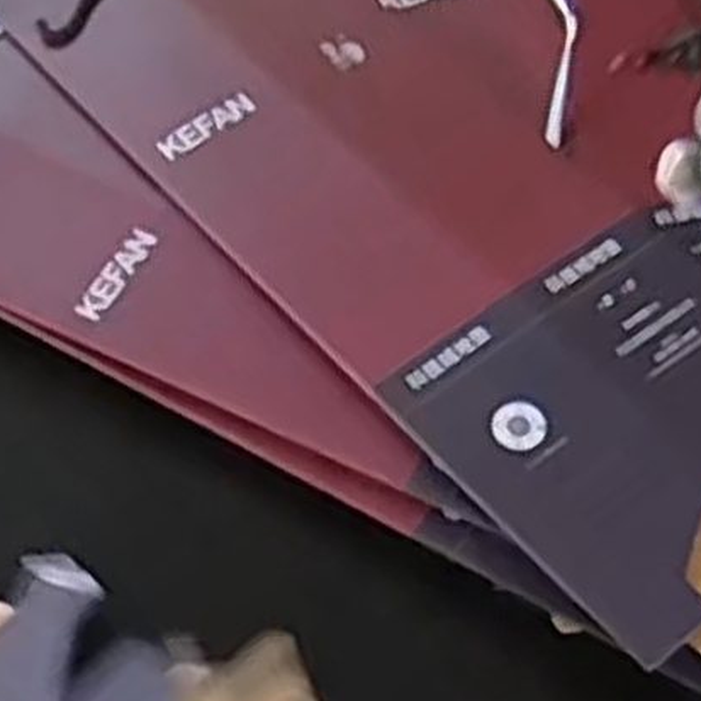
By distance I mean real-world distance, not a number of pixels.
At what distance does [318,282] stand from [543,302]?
0.403 ft

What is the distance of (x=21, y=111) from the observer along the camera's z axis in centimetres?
79.0

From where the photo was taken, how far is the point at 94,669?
1.980 ft

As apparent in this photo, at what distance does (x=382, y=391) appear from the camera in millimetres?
681

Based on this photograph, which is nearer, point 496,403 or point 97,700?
point 97,700

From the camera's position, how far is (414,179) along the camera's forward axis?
2.526ft

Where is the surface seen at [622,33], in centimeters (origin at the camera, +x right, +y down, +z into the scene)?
(16.4, -19.0, 80.9)

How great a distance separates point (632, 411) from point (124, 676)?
285 millimetres

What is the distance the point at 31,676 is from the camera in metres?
0.610

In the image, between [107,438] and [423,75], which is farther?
[423,75]

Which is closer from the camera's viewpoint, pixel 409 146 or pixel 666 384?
pixel 666 384

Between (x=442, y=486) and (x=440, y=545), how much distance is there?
0.099ft

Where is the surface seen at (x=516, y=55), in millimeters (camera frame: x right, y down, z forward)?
(101, -178, 813)

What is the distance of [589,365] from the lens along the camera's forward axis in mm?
684

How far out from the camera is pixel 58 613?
639mm

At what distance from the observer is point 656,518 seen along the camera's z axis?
2.084ft

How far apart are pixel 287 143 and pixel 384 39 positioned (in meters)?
0.099

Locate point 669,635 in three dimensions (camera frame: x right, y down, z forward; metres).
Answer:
(0.150, 0.134, 0.604)

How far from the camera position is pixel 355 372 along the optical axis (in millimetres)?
687

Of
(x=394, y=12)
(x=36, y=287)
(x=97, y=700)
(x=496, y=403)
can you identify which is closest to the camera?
(x=97, y=700)

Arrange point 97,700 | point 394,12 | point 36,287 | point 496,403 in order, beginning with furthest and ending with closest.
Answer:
point 394,12, point 36,287, point 496,403, point 97,700

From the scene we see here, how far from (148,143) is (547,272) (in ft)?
0.785

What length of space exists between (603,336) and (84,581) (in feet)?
0.973
